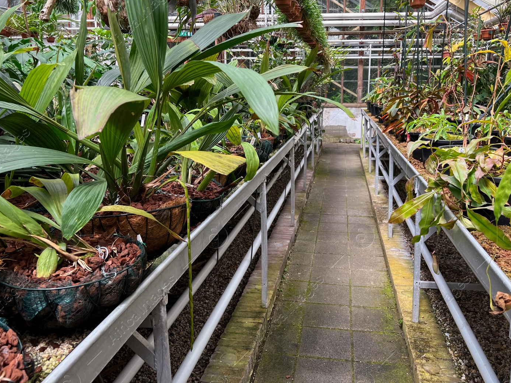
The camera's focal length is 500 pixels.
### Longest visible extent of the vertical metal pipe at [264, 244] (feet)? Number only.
2.6

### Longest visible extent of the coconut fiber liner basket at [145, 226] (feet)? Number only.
1.2

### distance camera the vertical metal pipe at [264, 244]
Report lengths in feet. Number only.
10.2

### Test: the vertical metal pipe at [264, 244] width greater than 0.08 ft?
Yep.

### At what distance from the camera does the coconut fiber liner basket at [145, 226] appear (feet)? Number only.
5.5

